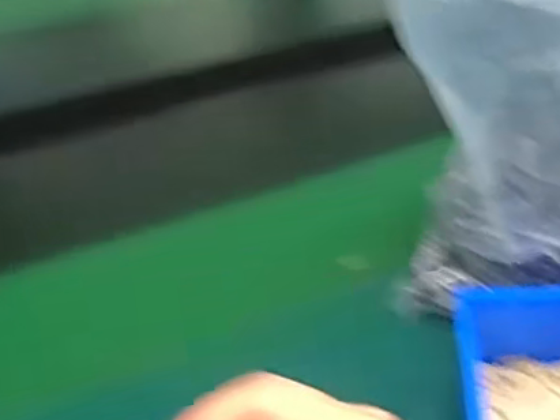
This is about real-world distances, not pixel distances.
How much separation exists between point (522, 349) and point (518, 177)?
11.2 cm

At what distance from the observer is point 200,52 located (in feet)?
4.179

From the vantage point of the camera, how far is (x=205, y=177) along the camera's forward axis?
0.993 metres

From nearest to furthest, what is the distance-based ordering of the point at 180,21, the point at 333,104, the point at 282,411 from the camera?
the point at 282,411
the point at 333,104
the point at 180,21

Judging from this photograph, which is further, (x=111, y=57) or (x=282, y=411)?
(x=111, y=57)

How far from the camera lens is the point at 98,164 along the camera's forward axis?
97.7 centimetres

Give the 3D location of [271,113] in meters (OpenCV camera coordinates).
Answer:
(-0.006, -0.114, 0.962)

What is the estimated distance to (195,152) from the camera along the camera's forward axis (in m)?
0.982

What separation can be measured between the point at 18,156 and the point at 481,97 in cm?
62.2

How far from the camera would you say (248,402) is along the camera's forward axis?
8.99 inches

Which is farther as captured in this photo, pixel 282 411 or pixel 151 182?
pixel 151 182

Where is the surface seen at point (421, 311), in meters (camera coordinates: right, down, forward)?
(0.097, 0.070, 0.525)

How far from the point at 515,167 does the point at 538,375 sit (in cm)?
13.7

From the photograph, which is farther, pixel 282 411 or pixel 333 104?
pixel 333 104

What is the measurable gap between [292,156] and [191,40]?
1.222 ft

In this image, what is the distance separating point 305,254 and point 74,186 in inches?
15.69

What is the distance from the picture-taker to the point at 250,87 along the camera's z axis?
0.950m

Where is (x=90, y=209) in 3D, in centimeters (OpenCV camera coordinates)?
(-21.8, 0.1, 99.4)

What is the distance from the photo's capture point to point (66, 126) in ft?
3.149

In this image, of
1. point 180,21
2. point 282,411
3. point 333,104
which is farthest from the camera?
point 180,21

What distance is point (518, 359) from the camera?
0.486m

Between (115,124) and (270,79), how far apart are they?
0.608 feet

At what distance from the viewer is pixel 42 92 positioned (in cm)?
126.7
